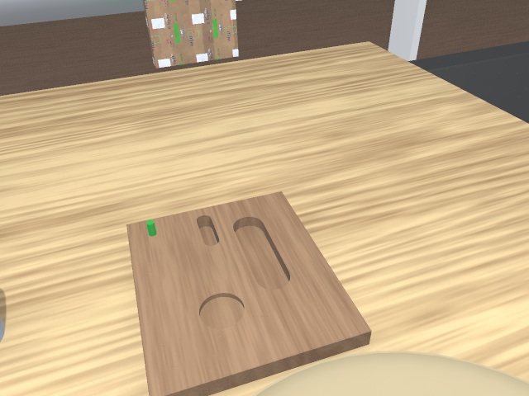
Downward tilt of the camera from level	36 deg
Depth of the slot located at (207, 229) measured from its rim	1.1 cm
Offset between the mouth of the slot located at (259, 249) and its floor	0.9 cm
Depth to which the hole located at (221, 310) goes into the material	0.4 cm
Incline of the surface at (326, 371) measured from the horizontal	42 deg
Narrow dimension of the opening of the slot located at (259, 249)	2.2 cm
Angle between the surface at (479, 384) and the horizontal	32 deg
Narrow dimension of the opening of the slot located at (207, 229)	1.1 cm
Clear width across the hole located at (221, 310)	2.7 cm
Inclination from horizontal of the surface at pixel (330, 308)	0 deg
